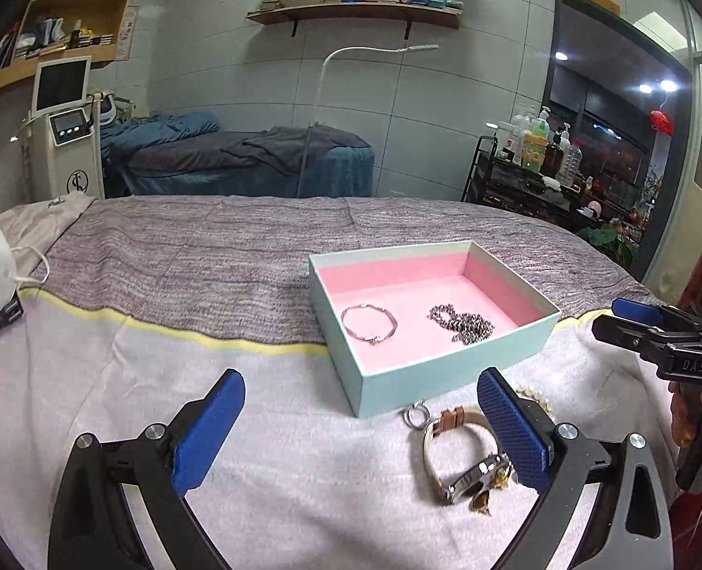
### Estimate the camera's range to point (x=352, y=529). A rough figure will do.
Approx. 11 cm

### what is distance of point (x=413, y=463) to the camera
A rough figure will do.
Approx. 15 cm

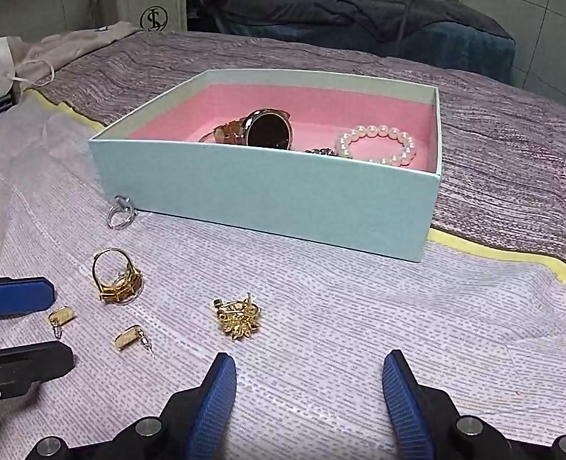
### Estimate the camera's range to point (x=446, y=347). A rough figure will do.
Approx. 12 cm

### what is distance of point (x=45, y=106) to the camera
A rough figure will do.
Approx. 37 cm

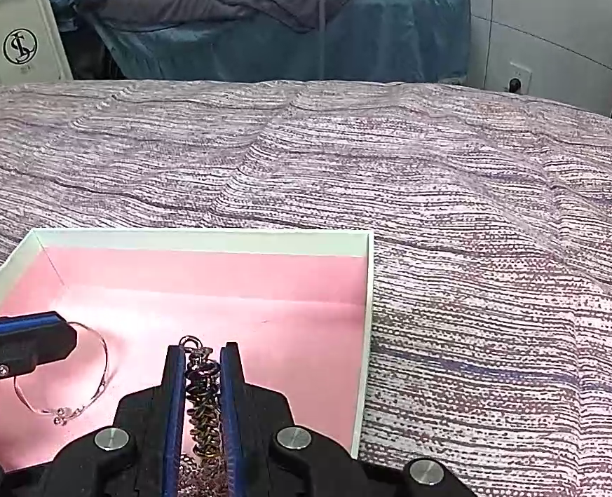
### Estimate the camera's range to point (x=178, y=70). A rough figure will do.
Approx. 117 cm

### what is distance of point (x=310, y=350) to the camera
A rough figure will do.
Approx. 20 cm

